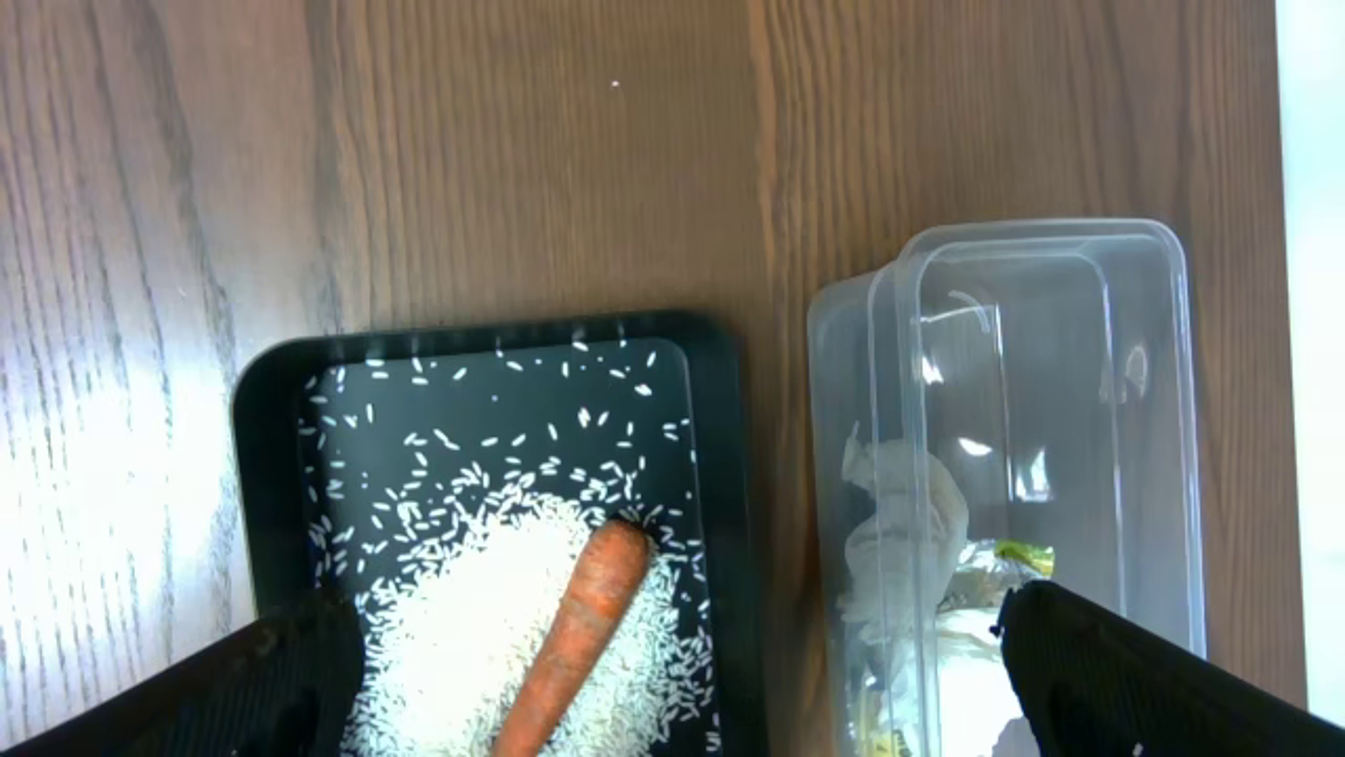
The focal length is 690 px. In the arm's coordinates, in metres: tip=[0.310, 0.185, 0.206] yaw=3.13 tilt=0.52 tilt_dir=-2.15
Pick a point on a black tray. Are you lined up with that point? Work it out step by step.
Black tray: at (698, 476)
Going straight down, the gripper lands at: (532, 445)
Offset right in the picture ~ 0.076 m
Offset up in the picture ~ -0.016 m
Picture right, in the arm's axes = (cos(yaw), sin(yaw)) = (cos(3.13), sin(3.13)) = (-1.000, 0.012)
Picture up, in the arm's axes = (-sin(yaw), cos(yaw)) = (-0.012, -1.000)
Move = offset right * picture right + offset up * picture up = 0.076 * (-1.000, 0.012) + (-0.016) * (-0.012, -1.000) = (-0.076, 0.017) m
Goal = tip + move = (0.310, 0.185) + (-0.076, 0.017) = (0.234, 0.202) m
Length of the move = sqrt((-0.076)**2 + 0.017**2) = 0.078 m
Lined up (within 0.02 m)? 0.078 >= 0.02, so no
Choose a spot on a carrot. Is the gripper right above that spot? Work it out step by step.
Carrot: at (604, 579)
Going straight down, the gripper lands at: (532, 445)
Offset right in the picture ~ 0.028 m
Offset up in the picture ~ -0.054 m
Picture right, in the arm's axes = (cos(yaw), sin(yaw)) = (cos(3.13), sin(3.13)) = (-1.000, 0.012)
Picture up, in the arm's axes = (-sin(yaw), cos(yaw)) = (-0.012, -1.000)
Move = offset right * picture right + offset up * picture up = 0.028 * (-1.000, 0.012) + (-0.054) * (-0.012, -1.000) = (-0.027, 0.054) m
Goal = tip + move = (0.310, 0.185) + (-0.027, 0.054) = (0.283, 0.239) m
Length of the move = sqrt((-0.027)**2 + 0.054**2) = 0.060 m
Lined up (within 0.02 m)? 0.060 >= 0.02, so no
